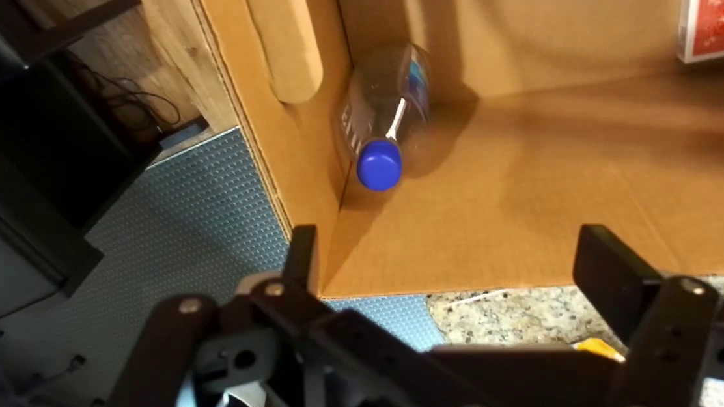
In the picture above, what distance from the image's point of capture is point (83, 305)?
2.142 metres

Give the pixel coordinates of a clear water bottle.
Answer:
(390, 94)

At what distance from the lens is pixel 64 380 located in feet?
8.263

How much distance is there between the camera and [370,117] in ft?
1.154

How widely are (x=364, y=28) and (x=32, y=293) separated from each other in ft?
2.885

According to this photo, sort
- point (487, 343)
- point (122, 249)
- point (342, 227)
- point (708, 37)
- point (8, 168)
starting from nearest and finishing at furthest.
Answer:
point (342, 227), point (708, 37), point (487, 343), point (8, 168), point (122, 249)

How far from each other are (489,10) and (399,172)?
0.665 ft

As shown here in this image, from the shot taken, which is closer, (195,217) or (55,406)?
(195,217)

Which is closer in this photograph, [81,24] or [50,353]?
[81,24]

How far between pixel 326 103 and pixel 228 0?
0.474ft

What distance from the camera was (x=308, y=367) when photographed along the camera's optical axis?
0.313ft

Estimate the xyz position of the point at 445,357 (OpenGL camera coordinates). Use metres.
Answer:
(0.017, -0.031, -0.096)

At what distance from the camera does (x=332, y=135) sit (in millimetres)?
361

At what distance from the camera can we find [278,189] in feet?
0.803

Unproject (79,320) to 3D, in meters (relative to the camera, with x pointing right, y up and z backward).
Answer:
(-1.309, -0.539, -2.213)

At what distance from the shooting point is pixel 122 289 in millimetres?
2040

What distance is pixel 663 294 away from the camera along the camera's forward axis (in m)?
0.116

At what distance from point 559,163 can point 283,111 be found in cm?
20.7
